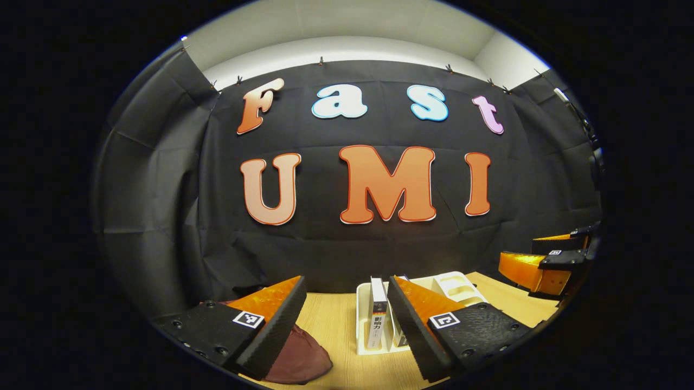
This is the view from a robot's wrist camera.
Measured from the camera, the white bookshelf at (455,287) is 15 in away.
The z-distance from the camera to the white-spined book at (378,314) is 12 in.
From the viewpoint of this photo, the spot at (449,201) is 24 in away.
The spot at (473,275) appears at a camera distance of 24 in.
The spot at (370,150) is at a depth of 24 in.
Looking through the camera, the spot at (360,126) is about 25 in away.
